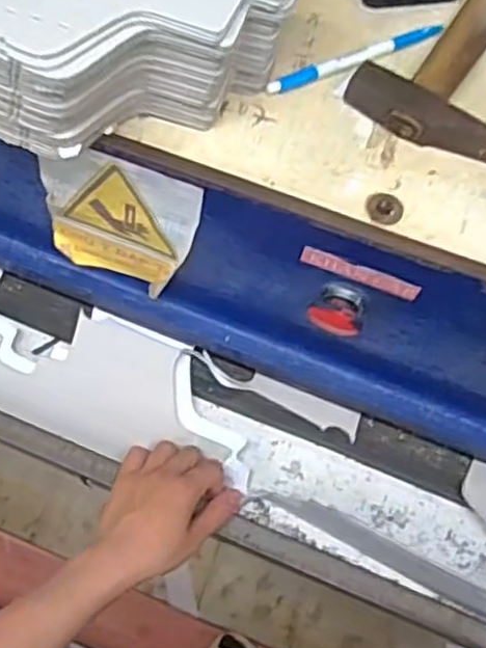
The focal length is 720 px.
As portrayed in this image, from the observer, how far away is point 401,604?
2.057 ft

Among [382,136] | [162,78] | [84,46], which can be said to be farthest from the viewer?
[382,136]

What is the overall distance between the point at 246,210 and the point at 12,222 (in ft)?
0.81

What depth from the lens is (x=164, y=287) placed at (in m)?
0.61

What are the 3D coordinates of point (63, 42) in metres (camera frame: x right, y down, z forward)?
(-0.101, -0.158, 0.398)

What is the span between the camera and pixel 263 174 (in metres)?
0.49

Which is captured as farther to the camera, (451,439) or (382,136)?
(451,439)

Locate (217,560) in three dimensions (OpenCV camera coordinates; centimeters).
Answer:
(-5.9, 50.9, 154.7)

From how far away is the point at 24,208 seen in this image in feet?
1.95

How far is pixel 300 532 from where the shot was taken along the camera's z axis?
663 millimetres

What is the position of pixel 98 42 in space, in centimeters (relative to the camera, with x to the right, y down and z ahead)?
(-8.4, -16.1, 40.8)

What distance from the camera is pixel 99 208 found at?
54.8 cm

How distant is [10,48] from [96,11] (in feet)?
0.18

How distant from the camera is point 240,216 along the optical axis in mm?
495

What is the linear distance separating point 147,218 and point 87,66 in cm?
14.8

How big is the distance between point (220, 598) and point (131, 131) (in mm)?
1257

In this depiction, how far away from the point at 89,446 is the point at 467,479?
1.127 ft

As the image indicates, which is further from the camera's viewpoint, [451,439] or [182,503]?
[451,439]

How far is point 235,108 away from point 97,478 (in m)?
0.34

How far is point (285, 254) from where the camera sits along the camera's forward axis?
522 millimetres

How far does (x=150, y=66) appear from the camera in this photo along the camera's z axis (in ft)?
1.50

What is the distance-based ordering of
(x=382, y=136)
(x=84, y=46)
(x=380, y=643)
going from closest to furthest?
(x=84, y=46), (x=382, y=136), (x=380, y=643)

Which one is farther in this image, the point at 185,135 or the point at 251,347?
the point at 251,347
